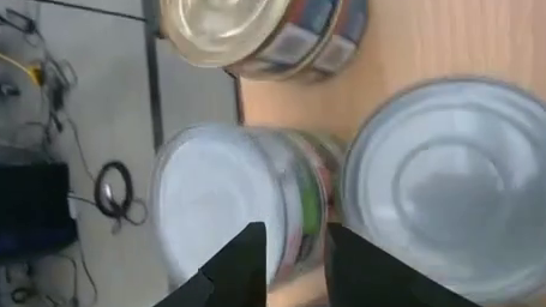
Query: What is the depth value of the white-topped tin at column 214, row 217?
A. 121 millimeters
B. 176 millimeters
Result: B
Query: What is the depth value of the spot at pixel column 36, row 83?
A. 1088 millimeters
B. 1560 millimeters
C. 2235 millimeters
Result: C
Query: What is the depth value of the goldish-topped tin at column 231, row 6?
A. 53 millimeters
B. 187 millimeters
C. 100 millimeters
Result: B
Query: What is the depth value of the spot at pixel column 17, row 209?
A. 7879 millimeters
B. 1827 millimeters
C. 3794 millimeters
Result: B
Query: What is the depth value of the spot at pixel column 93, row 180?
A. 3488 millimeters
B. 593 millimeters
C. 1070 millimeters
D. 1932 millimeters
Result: D
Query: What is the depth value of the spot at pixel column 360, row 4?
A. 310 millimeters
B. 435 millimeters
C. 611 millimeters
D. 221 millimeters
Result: D
